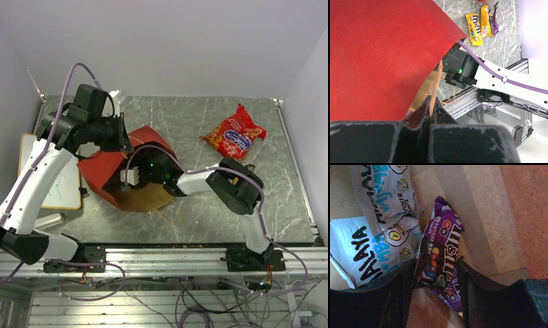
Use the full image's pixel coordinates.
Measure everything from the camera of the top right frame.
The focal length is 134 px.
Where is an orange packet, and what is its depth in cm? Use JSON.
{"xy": [485, 20], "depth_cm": 50.8}
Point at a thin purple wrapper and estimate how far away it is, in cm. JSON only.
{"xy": [494, 22], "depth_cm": 51.9}
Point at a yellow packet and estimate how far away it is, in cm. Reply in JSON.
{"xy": [473, 29], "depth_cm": 49.2}
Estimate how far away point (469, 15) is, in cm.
48.0
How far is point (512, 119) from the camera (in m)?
0.955
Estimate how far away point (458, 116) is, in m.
0.575
